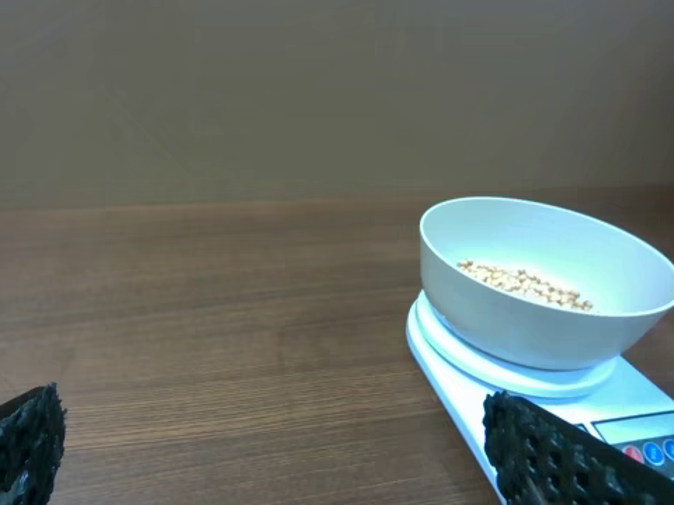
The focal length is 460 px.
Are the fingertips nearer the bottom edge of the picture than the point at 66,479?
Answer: No.
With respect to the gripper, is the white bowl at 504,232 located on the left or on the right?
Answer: Right.
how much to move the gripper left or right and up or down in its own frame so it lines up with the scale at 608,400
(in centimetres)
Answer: Right: 21.6 centimetres, down: 14.9 centimetres.
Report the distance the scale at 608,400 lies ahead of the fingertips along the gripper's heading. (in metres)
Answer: 0.157 metres.
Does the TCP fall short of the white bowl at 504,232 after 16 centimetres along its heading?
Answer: Yes.
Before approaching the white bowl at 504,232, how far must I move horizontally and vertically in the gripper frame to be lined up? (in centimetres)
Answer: Right: 19.0 centimetres, down: 8.6 centimetres.
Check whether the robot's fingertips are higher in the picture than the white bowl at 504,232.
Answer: No.
